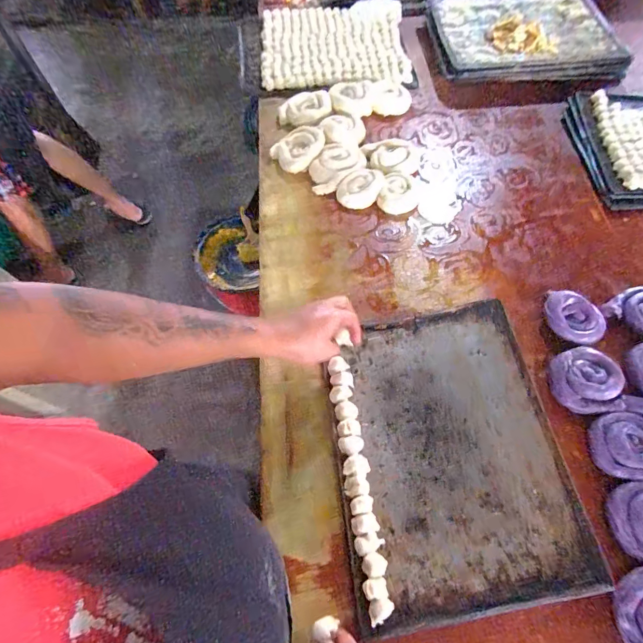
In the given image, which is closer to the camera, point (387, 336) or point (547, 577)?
point (547, 577)

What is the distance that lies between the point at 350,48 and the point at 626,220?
2.660 feet

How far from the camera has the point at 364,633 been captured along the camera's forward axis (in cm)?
44.5

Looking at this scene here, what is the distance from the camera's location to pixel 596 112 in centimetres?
89.3

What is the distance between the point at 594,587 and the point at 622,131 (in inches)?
37.16

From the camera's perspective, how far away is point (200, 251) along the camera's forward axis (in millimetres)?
760

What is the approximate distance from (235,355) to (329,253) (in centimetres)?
33.9

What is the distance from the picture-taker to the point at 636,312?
2.028ft

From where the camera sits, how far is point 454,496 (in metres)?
0.497

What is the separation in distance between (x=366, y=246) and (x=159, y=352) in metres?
0.453

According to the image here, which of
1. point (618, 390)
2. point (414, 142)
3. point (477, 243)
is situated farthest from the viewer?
point (414, 142)

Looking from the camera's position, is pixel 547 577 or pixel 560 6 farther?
pixel 560 6

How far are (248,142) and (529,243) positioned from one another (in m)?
0.647

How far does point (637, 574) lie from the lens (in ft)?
1.437

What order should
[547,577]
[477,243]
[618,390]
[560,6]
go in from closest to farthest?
[547,577] → [618,390] → [477,243] → [560,6]

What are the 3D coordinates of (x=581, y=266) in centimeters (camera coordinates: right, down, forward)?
(50.0, -10.4, 69.6)

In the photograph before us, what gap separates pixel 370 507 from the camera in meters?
0.508

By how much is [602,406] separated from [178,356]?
0.625 meters

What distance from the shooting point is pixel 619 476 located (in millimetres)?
499

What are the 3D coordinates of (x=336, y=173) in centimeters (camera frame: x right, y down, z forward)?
(3.7, -30.3, 83.2)

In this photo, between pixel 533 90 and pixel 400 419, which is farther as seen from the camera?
pixel 533 90

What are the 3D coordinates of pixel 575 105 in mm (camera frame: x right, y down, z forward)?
(616, -516, 912)

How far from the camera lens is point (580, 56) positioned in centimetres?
97.6
